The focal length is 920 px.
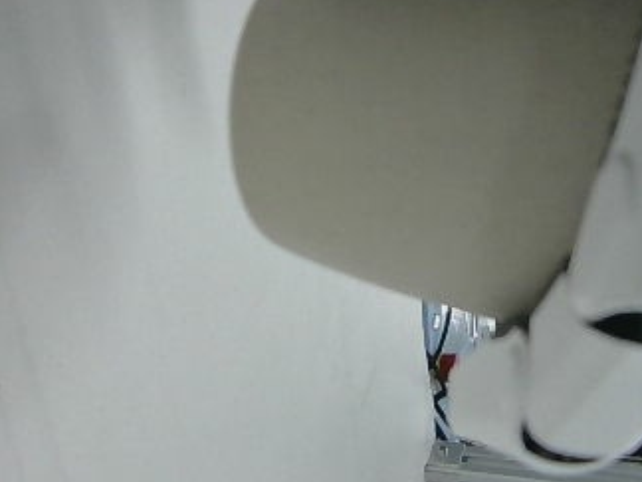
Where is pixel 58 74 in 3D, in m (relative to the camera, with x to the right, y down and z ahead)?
(-0.071, -0.046, 0.258)

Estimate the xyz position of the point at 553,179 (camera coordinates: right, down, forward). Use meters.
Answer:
(0.027, -0.007, 0.104)

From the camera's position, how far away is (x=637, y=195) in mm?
79

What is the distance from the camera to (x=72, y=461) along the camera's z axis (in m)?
0.282

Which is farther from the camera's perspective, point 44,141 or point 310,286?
point 310,286

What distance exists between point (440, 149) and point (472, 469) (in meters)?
0.602

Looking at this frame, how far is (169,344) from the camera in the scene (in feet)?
1.070

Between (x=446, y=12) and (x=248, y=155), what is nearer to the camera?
(x=446, y=12)

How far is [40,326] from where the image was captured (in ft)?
0.860

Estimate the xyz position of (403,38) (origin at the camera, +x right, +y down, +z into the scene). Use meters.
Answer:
(0.010, -0.026, 0.114)

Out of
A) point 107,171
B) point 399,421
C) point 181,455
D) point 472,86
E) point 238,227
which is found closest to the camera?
point 472,86

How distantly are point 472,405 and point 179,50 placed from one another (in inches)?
8.77

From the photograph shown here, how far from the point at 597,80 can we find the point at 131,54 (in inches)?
8.40

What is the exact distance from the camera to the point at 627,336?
0.292 feet

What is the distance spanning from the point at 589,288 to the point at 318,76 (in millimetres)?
51

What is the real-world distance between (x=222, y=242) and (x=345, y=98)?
0.242 m

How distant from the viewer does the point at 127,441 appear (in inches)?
12.12

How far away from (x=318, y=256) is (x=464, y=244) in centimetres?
3.0

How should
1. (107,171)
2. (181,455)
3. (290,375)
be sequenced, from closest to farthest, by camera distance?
(107,171)
(181,455)
(290,375)

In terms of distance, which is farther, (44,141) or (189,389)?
(189,389)

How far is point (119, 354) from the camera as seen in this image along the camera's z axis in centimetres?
30.0

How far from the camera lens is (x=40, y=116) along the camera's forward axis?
0.253 metres

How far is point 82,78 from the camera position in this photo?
267 millimetres
